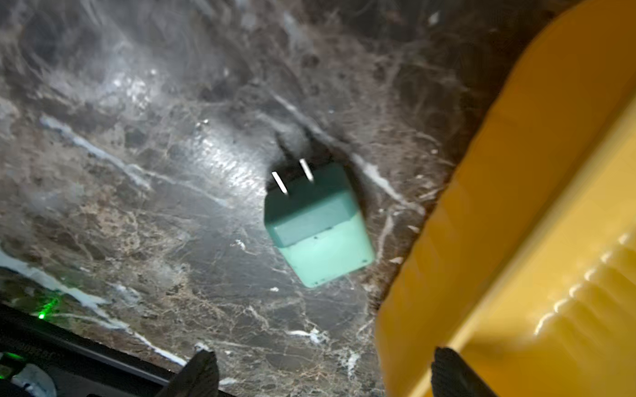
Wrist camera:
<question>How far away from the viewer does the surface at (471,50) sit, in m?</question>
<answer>0.131</answer>
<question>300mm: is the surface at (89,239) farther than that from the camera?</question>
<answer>No</answer>
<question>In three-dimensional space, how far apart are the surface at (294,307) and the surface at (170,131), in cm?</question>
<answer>12.4</answer>
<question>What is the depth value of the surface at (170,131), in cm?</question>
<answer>13.4</answer>
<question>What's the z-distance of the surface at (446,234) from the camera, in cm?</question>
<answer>14.9</answer>
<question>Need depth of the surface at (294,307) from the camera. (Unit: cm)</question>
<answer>20.0</answer>
